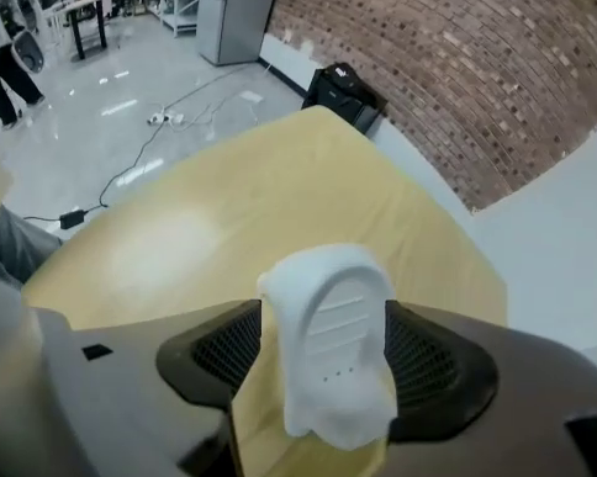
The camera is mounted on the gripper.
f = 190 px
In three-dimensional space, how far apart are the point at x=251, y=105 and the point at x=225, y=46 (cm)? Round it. 90
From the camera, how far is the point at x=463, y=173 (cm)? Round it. 100
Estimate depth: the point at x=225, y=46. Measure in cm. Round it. 127
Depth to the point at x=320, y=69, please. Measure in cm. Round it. 91
